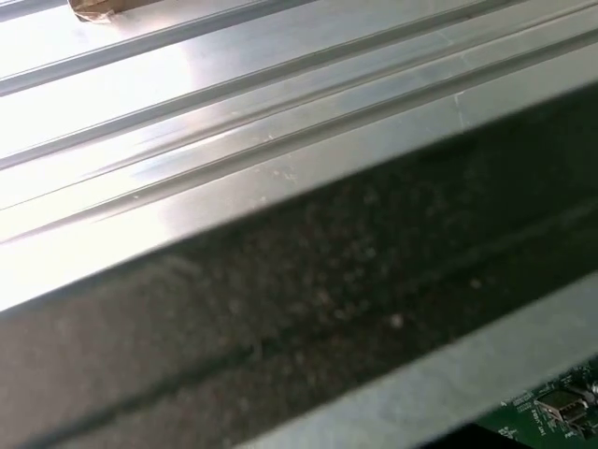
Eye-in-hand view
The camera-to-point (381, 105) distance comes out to 21.2 centimeters.
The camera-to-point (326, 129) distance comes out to 20.8 centimeters.
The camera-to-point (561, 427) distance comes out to 17.7 centimeters.
